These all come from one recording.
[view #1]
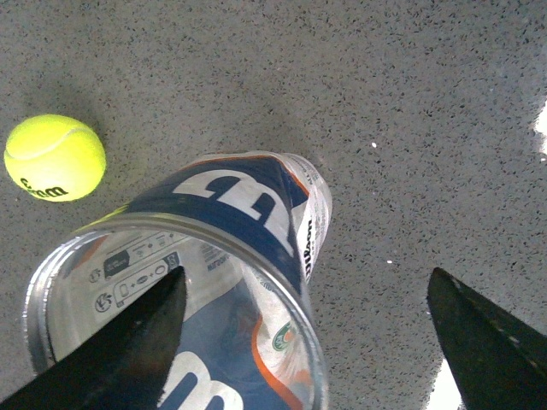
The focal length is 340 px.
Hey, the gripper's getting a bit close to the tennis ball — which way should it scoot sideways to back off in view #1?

right

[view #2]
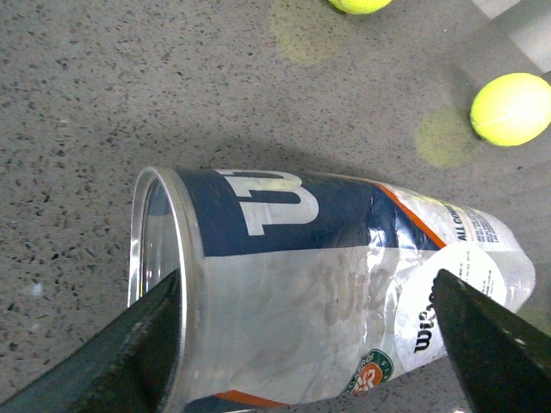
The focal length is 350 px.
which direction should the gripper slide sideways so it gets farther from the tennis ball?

left

